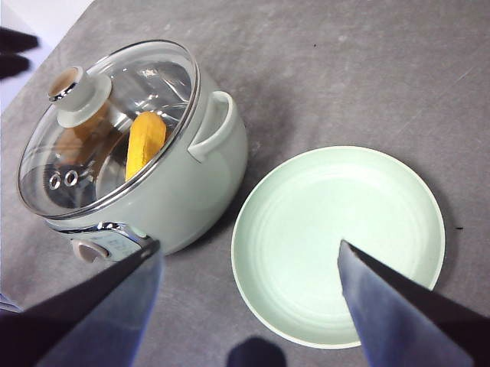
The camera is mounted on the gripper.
(1) Would a gripper entering from the left border of the photo reach the corn sooner than one entering from the right border?
Solution: yes
(2) Which side of the gripper, from the camera's view, would a correct description put the corn on, left or right?
Solution: left
